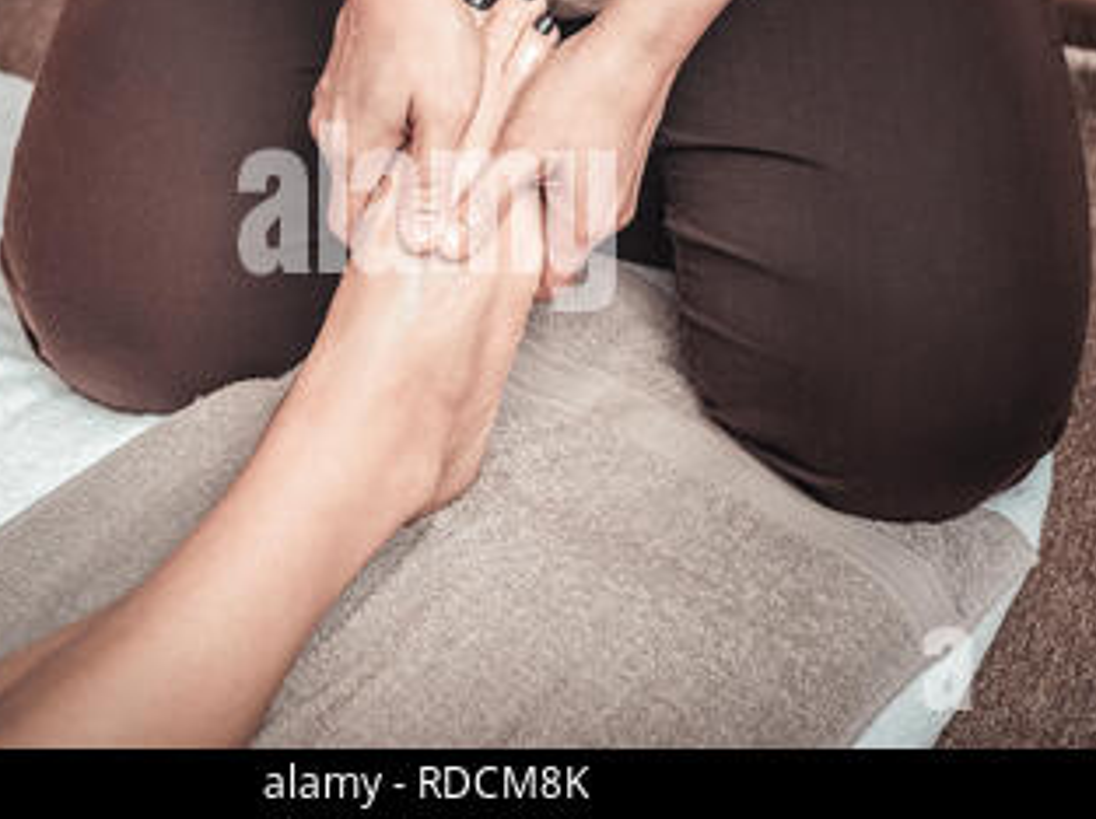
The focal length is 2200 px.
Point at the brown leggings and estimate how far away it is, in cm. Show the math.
Location: (761, 169)
Opposite edges: (36, 117), (1087, 211)
Size in pixels = sqrt((1087 - 36)^2 + (211 - 117)^2) = 1055 px
Actual size: about 45.0 cm
Depth = focal length * actual size / size in pixels = 2200 * 45.0 / 1055 = 93.8 cm
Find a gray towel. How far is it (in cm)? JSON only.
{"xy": [502, 579], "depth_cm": 89.3}
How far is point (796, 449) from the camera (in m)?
0.928
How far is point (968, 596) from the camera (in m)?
0.914
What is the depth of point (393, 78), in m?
0.943
